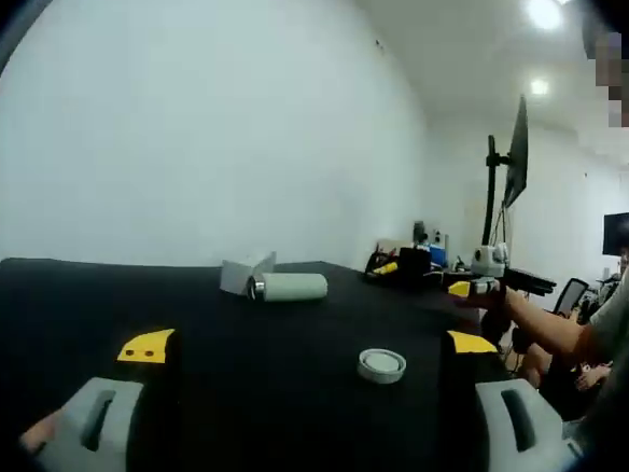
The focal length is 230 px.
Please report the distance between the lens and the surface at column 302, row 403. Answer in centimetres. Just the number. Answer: 17.4
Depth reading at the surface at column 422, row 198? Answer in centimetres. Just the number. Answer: 226.8
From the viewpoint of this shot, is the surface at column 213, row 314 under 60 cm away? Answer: yes
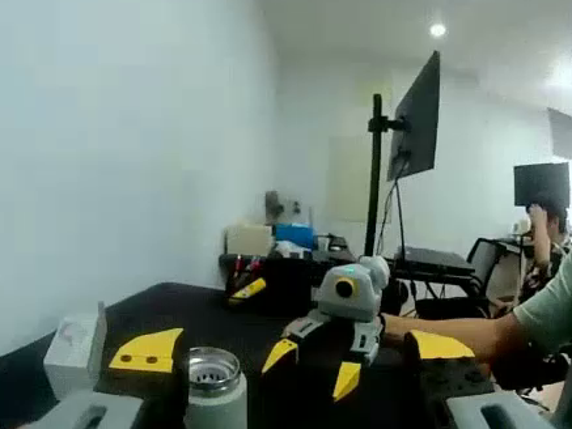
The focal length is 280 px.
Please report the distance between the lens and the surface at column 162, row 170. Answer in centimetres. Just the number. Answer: 82.7
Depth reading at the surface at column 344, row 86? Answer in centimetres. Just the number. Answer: 235.9
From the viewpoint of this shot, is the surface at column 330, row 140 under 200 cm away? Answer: no
